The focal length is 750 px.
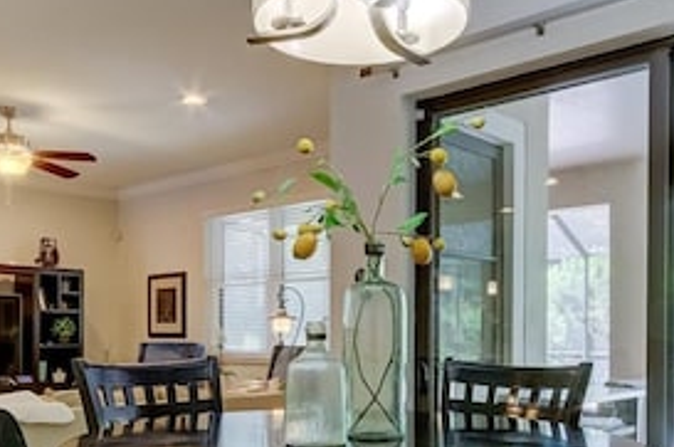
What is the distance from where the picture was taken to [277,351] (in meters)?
6.22

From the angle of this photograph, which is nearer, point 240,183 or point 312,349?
point 312,349

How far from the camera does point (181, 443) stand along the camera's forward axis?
63.6 inches

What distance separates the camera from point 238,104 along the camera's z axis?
5.45 m

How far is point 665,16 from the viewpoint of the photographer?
2918 millimetres

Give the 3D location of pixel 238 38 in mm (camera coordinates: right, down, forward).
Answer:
(-546, -995, 4259)

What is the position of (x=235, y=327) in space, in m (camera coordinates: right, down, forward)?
(-1.01, 1.05, 7.34)

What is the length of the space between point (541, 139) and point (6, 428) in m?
3.40

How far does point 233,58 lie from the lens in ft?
14.8

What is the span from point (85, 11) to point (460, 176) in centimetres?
207

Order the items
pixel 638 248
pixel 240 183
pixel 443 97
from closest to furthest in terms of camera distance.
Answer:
pixel 638 248
pixel 443 97
pixel 240 183

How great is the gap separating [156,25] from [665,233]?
2.72m

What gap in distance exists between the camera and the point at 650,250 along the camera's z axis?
118 inches

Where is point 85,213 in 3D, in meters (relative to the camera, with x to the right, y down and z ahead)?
(-2.85, -0.08, 8.47)

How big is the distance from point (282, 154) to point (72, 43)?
2777 millimetres

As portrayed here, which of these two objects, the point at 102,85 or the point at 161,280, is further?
the point at 161,280

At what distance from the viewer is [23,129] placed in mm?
6057

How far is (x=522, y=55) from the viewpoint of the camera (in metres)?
3.34

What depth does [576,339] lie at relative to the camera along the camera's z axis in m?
3.46

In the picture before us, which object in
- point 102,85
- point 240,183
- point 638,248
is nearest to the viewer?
point 638,248

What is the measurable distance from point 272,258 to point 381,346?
18.4ft

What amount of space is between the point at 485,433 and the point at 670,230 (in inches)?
59.0

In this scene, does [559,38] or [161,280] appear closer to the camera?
[559,38]
